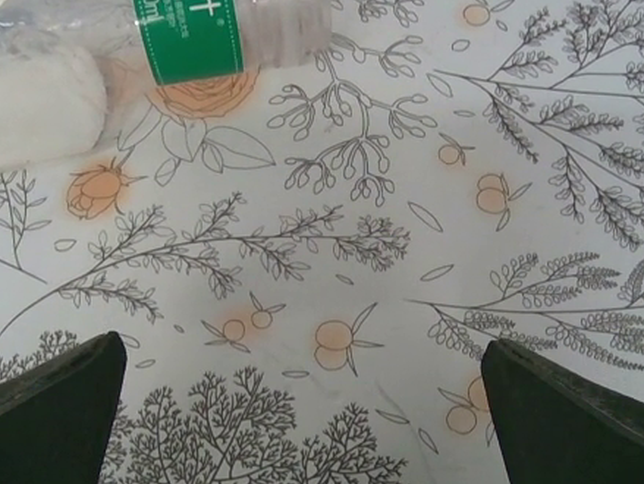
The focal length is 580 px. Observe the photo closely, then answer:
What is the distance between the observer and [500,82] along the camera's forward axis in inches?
7.81

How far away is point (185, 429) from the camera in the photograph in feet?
0.543

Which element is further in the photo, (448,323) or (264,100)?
(264,100)

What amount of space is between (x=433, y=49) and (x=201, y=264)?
10.8cm

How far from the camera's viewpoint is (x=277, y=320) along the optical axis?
17.5 centimetres

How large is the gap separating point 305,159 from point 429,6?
0.238 ft

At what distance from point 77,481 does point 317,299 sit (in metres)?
0.084

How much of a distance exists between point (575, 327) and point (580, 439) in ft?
0.268

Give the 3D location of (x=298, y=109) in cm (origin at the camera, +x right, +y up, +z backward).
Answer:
(-0.8, 4.5, -19.8)

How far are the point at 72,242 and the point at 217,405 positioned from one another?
0.072 m

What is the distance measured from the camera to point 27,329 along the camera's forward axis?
0.176 metres

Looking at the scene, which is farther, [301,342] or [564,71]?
[564,71]

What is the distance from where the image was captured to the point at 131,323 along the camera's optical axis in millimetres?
176

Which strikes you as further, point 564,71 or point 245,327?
point 564,71

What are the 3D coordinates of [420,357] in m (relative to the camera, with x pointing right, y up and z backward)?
(0.029, -0.034, -0.170)

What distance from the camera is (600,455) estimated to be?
9.0 centimetres

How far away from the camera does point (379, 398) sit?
16.7 cm

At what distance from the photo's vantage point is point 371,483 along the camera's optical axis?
0.522ft

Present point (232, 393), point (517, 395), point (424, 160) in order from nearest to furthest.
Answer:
point (517, 395), point (232, 393), point (424, 160)

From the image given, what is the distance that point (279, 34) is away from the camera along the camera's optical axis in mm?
185

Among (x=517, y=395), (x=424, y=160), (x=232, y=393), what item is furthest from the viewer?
(x=424, y=160)

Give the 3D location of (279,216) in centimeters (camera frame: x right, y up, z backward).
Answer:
(-1.4, 0.8, -18.6)

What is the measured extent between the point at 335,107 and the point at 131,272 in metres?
0.086
